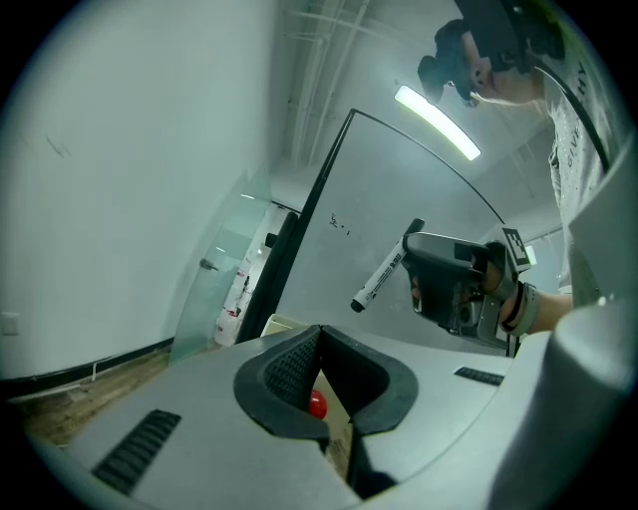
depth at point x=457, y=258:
4.8 inches
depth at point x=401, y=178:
15.5 inches
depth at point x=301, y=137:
88.0 inches
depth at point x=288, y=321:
8.7 inches
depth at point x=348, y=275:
10.7 inches
